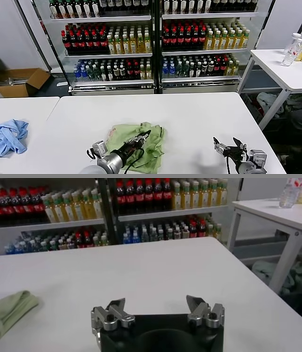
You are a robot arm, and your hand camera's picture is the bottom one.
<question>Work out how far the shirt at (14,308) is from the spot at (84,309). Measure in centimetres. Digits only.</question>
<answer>15.7</answer>
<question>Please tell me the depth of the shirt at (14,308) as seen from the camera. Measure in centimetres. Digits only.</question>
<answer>34.0</answer>
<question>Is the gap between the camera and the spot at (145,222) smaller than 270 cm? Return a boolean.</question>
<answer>true</answer>
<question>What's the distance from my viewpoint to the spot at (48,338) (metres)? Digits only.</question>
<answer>0.279</answer>
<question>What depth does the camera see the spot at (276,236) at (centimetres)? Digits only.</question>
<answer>210.9</answer>
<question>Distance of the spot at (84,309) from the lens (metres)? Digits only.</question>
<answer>0.333</answer>
